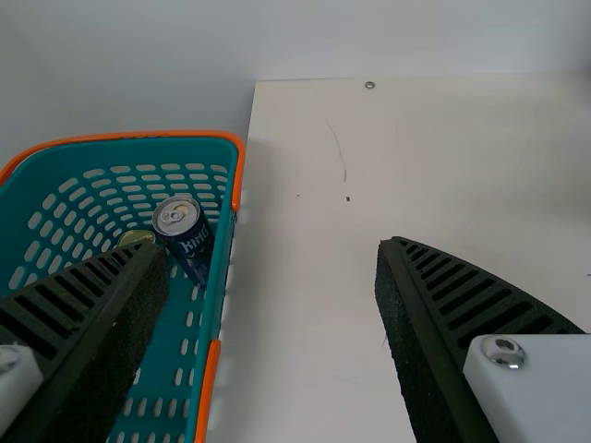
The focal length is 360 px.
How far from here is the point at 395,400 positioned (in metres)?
0.302

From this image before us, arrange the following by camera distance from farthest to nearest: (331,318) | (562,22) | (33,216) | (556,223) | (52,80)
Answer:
(52,80) > (562,22) > (33,216) > (556,223) > (331,318)

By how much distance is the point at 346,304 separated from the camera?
35.1cm

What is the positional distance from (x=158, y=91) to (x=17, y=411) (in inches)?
22.83

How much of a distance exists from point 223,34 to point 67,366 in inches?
19.89

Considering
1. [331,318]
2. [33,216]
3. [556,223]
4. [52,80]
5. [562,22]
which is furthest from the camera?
[52,80]

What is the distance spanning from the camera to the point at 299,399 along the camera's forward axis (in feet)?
1.008

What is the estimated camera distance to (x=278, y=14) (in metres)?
0.465

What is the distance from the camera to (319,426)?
0.969 feet

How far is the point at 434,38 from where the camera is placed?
1.584 ft

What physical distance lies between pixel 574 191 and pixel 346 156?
0.261 metres

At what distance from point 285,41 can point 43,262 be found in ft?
1.371

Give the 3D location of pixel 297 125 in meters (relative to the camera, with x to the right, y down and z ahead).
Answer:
(0.003, -0.124, 0.490)

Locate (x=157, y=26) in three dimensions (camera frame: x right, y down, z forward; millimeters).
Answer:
(-187, -256, 482)

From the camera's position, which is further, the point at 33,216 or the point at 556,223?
the point at 33,216

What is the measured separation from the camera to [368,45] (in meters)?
0.495

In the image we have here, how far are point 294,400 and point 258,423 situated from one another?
0.035m

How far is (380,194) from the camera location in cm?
41.9

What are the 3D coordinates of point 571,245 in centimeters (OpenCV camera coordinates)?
(28.5, 3.0, 36.9)

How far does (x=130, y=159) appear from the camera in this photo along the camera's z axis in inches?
18.31

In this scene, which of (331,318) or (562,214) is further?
(562,214)

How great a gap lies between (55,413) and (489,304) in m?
0.091

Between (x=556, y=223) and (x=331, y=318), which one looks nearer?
(x=331, y=318)
